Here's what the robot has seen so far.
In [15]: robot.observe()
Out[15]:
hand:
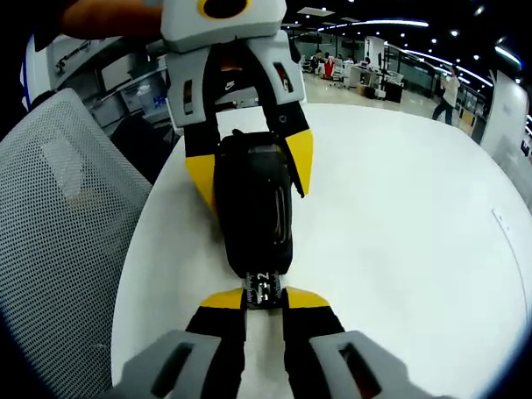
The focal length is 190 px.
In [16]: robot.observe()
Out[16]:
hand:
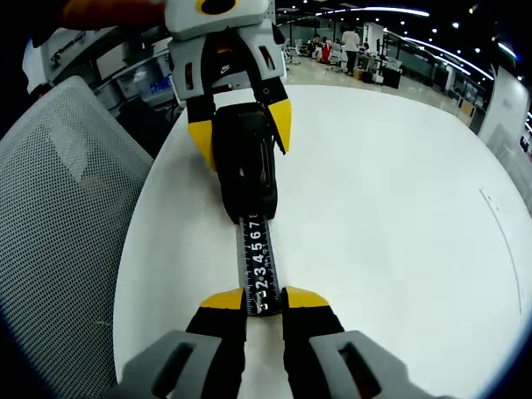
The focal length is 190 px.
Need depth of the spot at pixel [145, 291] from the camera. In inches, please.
4.9 inches.
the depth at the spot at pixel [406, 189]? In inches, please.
7.2 inches.
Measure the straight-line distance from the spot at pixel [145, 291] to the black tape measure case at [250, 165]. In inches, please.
5.6 inches.
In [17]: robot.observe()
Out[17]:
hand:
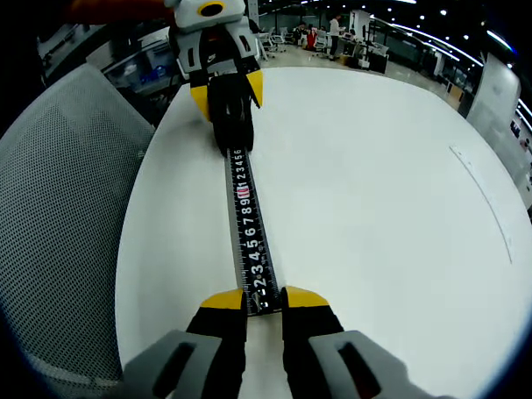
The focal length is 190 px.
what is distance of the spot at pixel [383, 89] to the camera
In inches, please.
15.8 inches.
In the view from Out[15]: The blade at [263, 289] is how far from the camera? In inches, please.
4.4 inches.
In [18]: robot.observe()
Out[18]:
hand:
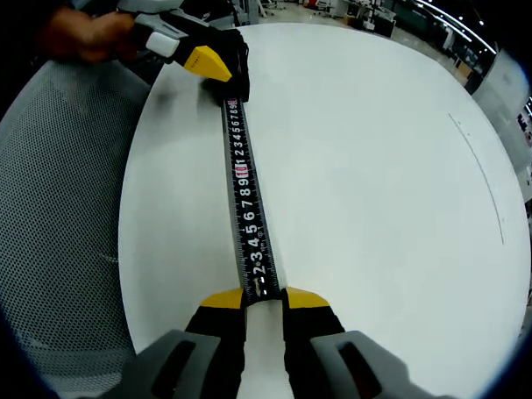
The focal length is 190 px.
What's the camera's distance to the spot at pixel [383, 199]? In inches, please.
6.0 inches.
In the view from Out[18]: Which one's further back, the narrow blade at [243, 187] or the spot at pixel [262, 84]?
The spot at pixel [262, 84].
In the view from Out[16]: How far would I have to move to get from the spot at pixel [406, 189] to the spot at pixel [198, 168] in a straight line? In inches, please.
10.5 inches.
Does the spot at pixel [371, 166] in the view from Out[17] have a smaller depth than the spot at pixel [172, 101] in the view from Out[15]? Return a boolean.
False
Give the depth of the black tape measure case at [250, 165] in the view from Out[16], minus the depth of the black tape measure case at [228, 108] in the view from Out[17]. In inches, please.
-1.7 inches.
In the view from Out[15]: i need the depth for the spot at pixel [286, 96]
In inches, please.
4.5 inches.
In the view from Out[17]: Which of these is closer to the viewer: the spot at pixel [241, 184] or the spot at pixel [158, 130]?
The spot at pixel [241, 184].
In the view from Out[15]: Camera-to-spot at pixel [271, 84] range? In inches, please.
4.3 inches.
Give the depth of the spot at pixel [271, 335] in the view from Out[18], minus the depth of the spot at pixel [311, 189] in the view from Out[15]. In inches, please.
-3.6 inches.
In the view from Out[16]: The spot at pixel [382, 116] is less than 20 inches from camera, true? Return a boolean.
True
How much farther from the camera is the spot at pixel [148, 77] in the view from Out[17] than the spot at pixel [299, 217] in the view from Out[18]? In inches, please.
27.4 inches.
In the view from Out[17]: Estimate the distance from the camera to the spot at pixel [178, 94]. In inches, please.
15.5 inches.
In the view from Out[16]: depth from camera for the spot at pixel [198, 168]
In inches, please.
8.8 inches.
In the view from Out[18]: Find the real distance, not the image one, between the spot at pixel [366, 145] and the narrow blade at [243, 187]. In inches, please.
5.5 inches.
